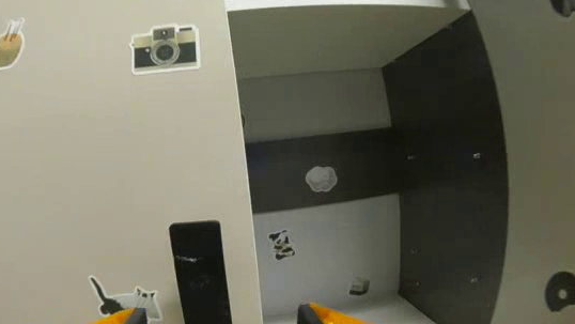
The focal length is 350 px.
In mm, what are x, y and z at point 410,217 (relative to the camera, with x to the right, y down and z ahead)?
(203, 101, 533)

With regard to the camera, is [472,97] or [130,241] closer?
[130,241]

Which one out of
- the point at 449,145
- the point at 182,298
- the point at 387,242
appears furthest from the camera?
the point at 387,242

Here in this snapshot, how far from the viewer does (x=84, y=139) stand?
0.709ft

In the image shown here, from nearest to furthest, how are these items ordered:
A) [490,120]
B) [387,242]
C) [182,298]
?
[182,298], [490,120], [387,242]

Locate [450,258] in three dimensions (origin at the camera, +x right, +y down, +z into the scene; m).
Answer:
(0.224, 0.145, 0.413)

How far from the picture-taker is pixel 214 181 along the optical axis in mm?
229

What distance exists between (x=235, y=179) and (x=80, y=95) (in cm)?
13.3

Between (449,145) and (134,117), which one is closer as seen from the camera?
(134,117)

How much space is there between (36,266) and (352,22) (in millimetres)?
394

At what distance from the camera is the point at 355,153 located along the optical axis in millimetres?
562

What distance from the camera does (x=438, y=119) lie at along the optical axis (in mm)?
417

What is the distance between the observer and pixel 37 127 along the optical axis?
0.687 feet

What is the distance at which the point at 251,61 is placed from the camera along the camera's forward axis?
1.440 feet

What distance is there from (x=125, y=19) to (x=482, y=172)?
377 millimetres

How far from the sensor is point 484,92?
0.30 meters

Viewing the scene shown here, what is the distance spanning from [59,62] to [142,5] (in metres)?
0.08

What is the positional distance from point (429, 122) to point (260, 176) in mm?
269

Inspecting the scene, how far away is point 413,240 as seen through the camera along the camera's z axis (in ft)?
1.74

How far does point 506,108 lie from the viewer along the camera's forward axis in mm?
263

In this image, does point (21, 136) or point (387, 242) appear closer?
point (21, 136)

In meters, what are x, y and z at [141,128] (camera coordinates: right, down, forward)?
(-0.100, -0.026, 0.222)

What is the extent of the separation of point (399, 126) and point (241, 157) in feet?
1.25
